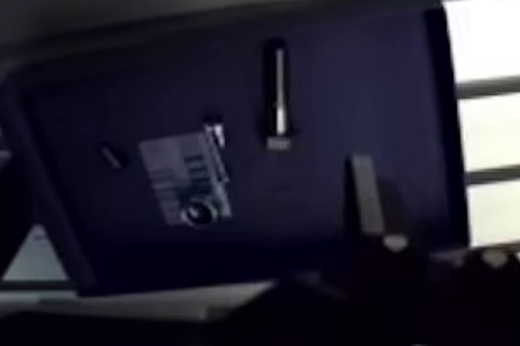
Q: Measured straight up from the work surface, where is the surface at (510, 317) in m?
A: 0.203 m.
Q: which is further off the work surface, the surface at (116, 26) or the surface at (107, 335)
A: The surface at (107, 335).
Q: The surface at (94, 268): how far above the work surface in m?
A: 0.025 m.
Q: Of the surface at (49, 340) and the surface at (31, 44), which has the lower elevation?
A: The surface at (31, 44).
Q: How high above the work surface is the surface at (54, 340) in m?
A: 0.213 m.
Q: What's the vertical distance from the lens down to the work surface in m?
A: 0.281 m.
